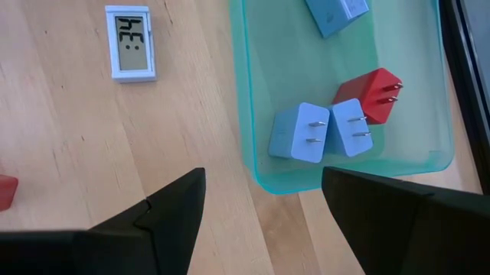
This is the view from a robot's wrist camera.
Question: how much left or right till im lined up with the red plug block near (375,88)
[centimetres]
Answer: Right by 10.3 centimetres

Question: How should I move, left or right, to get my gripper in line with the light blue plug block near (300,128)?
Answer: Right

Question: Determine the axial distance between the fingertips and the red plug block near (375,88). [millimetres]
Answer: Approximately 121 millimetres

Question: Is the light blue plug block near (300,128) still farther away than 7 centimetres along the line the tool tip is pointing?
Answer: Yes

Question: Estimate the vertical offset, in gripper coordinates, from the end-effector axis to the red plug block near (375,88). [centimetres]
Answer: Up by 2.0 centimetres

